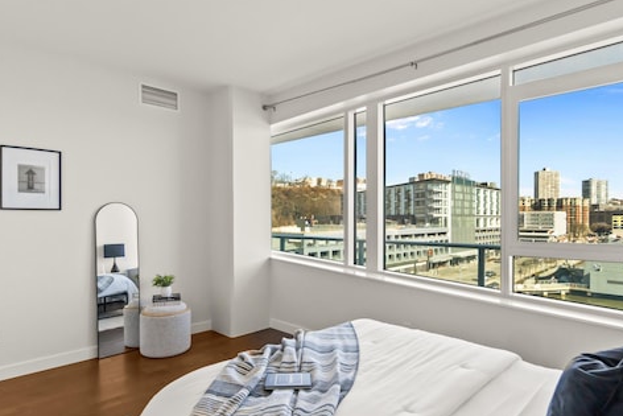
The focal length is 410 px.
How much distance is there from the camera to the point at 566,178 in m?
2.61

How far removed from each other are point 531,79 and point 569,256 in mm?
1202

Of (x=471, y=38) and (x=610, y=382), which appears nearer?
(x=610, y=382)

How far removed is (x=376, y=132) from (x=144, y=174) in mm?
2243

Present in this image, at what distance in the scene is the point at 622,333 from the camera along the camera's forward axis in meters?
2.20

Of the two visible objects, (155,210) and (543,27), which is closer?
(543,27)

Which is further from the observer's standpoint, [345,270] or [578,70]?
[345,270]

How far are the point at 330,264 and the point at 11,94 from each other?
3.09 m

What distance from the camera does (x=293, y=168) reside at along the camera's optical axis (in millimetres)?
4609

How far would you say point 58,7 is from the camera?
2.67m

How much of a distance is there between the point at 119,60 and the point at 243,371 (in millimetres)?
2998

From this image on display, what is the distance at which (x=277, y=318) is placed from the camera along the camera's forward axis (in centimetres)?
441

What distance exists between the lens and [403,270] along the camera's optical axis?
11.9ft

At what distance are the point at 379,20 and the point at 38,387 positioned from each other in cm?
358

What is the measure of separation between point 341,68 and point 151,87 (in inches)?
72.9

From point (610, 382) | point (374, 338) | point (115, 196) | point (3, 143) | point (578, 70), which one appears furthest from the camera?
point (115, 196)

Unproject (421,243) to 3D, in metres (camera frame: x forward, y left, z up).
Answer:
(3.55, -0.96, -0.31)

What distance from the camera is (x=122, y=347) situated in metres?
3.71

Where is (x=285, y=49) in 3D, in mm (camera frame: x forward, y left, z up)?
(3311, 205, 1262)

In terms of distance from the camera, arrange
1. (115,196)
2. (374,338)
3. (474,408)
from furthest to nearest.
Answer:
(115,196)
(374,338)
(474,408)

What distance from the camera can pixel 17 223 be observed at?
3.24 metres

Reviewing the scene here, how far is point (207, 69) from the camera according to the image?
3758 mm

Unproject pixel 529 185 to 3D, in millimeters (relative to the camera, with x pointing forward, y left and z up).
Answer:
(2748, -1464, 147)
